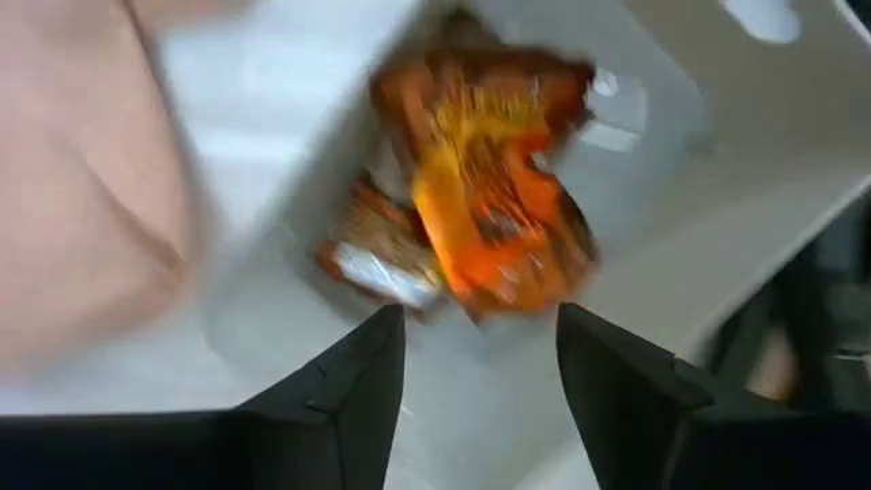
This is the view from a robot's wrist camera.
**how far till the fingertips are even with the orange-red foil packet near [482, 108]
Give it in millimetres.**
Around 67 mm forward.

**Could you estimate how far the tan cloth near [98, 237] is from the camera (millimetres)?**
Roughly 200 mm.

**side-to-side offset of the tan cloth near [98, 237] from fingertips
Give it in millimetres.**
Around 168 mm to the left.

**How much up or down, in tool terms, separates the jaws' aim from the orange-red foil packet near [482, 108] (millimetres)?**
Just 47 mm up.

